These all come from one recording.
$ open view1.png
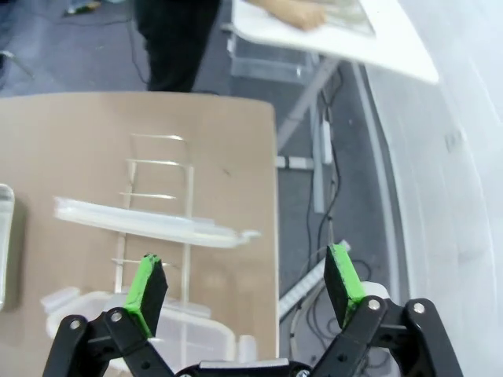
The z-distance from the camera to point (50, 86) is 144 centimeters.
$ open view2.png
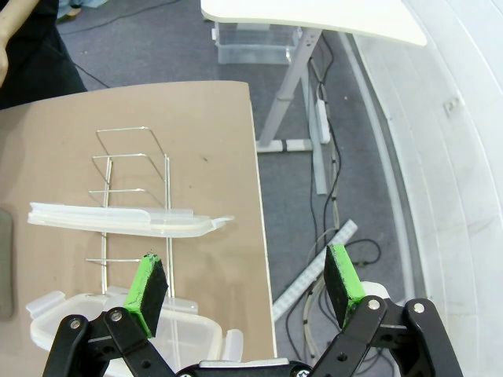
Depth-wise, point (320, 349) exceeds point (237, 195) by 84 centimeters.
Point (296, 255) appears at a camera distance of 139 centimeters.
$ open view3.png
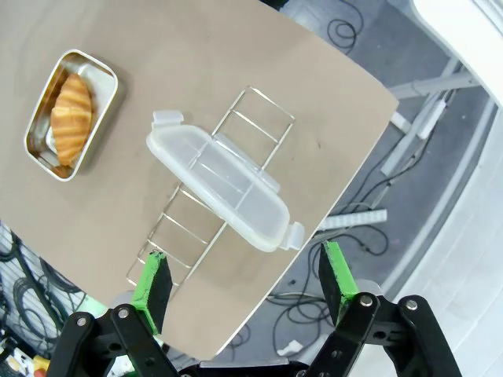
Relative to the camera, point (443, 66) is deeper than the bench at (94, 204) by 90 centimeters.
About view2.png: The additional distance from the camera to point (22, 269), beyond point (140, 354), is 24 centimeters.
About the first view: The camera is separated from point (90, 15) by 176 centimeters.
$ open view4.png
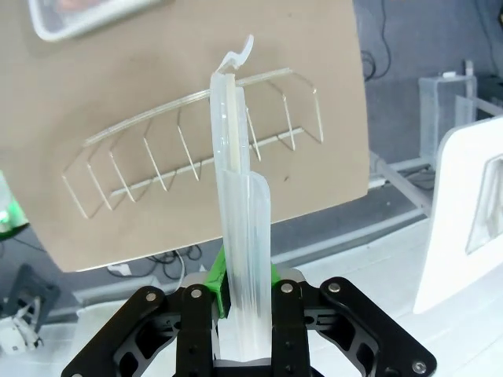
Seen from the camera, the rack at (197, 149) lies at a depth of 40 centimeters.
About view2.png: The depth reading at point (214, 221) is 38 centimeters.
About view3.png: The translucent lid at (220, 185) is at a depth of 31 centimeters.
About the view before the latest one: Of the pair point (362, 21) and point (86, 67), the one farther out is point (362, 21).
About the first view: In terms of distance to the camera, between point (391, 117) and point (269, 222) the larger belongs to point (391, 117).
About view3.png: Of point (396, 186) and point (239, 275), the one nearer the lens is point (239, 275).
